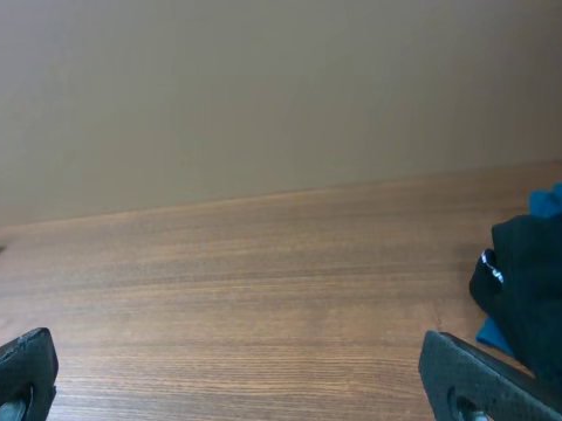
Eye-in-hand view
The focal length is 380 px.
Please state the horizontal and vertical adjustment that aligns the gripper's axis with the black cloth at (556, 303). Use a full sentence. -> The gripper should go 9.0 inches to the right and 4.3 inches down.
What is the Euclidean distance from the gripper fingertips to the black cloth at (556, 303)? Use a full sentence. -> The straight-line distance between the gripper tips and the black cloth is 11.7 inches.
